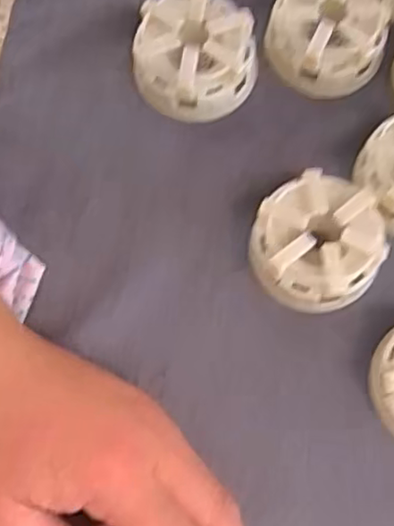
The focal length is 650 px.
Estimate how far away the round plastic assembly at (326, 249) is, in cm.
32.8
